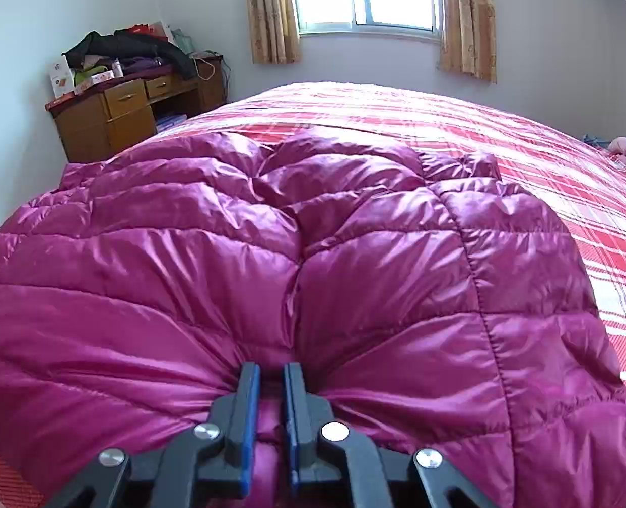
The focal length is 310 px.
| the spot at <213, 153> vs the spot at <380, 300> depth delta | 0.090 metres |
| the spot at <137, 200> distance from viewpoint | 0.152 metres |
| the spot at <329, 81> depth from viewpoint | 1.824 metres |
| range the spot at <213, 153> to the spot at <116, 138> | 1.479 metres |
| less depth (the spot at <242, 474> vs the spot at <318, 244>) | The spot at <242, 474> |
